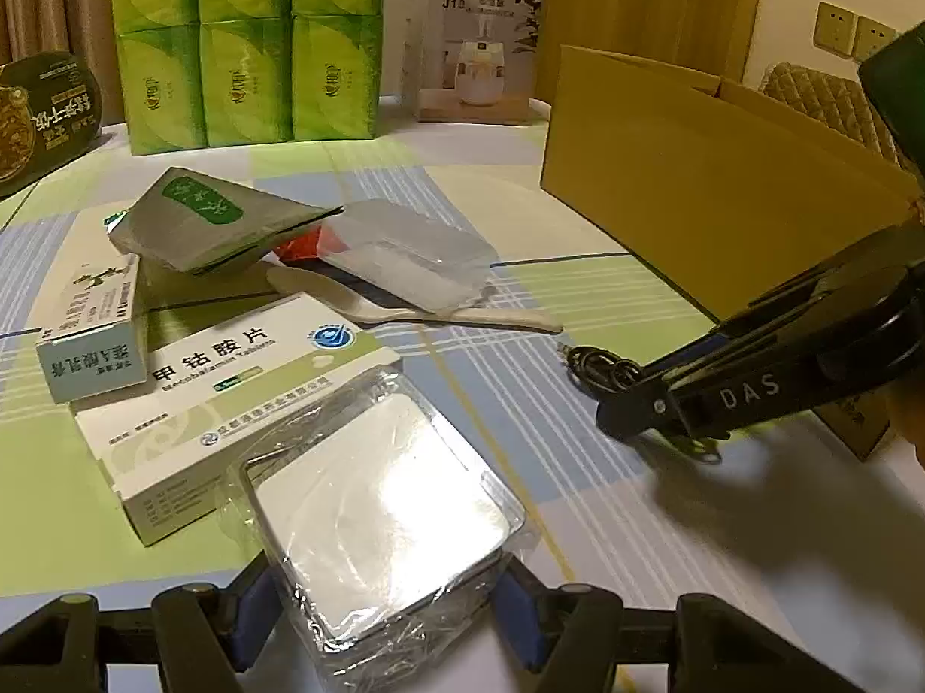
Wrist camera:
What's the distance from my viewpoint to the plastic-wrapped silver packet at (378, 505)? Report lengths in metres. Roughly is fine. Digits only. 0.14
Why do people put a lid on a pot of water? A lid traps heat, so the water boils faster.
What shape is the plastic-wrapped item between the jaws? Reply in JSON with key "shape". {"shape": "square with rounded corners"}
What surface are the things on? They are on a table covered with a plaid cloth in green, blue and white.
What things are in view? In view are medicine boxes, green tissue packs, a cardboard box, a plastic-wrapped silvery item, a light wooden utensil, a coiled black cable and a black gripper marked DAS.
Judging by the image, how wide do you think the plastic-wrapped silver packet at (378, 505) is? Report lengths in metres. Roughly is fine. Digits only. 0.06
